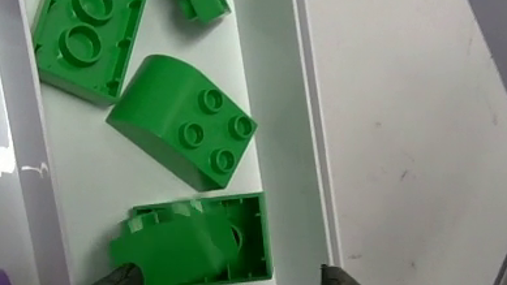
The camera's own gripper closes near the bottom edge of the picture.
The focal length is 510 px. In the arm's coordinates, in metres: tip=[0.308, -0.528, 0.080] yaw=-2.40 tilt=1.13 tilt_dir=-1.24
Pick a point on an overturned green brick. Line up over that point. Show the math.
Overturned green brick: at (196, 241)
Going straight down, the gripper lands at: (182, 275)
Error right in the picture ≈ 0.004 m
Error up in the picture ≈ 0.011 m
Picture right, in the arm's axes = (cos(yaw), sin(yaw)) = (cos(-2.40), sin(-2.40)) = (-0.737, -0.675)
Picture up, in the arm's axes = (-sin(yaw), cos(yaw)) = (0.675, -0.737)
Move = error right · picture right + error up · picture up = 0.004 · (-0.737, -0.675) + 0.011 · (0.675, -0.737) = (0.004, -0.011) m
Goal = tip + move = (0.308, -0.528) + (0.004, -0.011) = (0.312, -0.539) m
Length of the move = √(0.004² + (-0.011)²) = 0.012 m
Lined up already (within 0.02 m)? 0.012 < 0.02, so yes
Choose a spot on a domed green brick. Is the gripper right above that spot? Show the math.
Domed green brick: at (187, 117)
Going straight down, the gripper lands at: (182, 275)
Error right in the picture ≈ 0.007 m
Error up in the picture ≈ 0.057 m
Picture right, in the arm's axes = (cos(yaw), sin(yaw)) = (cos(-2.40), sin(-2.40)) = (-0.737, -0.675)
Picture up, in the arm's axes = (-sin(yaw), cos(yaw)) = (0.675, -0.737)
Move = error right · picture right + error up · picture up = 0.007 · (-0.737, -0.675) + 0.057 · (0.675, -0.737) = (0.033, -0.047) m
Goal = tip + move = (0.308, -0.528) + (0.033, -0.047) = (0.341, -0.575) m
Length of the move = √(0.033² + (-0.047)²) = 0.057 m
Lined up (within 0.02 m)? 0.057 ≥ 0.02, so no
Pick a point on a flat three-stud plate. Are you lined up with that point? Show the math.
Flat three-stud plate: at (95, 13)
Going straight down, the gripper lands at: (182, 275)
Error right in the picture ≈ -0.024 m
Error up in the picture ≈ 0.091 m
Picture right, in the arm's axes = (cos(yaw), sin(yaw)) = (cos(-2.40), sin(-2.40)) = (-0.737, -0.675)
Picture up, in the arm's axes = (-sin(yaw), cos(yaw)) = (0.675, -0.737)
Move = error right · picture right + error up · picture up = -0.024 · (-0.737, -0.675) + 0.091 · (0.675, -0.737) = (0.079, -0.051) m
Goal = tip + move = (0.308, -0.528) + (0.079, -0.051) = (0.387, -0.579) m
Length of the move = √(0.079² + (-0.051)²) = 0.094 m
Lined up (within 0.02 m)? 0.094 ≥ 0.02, so no
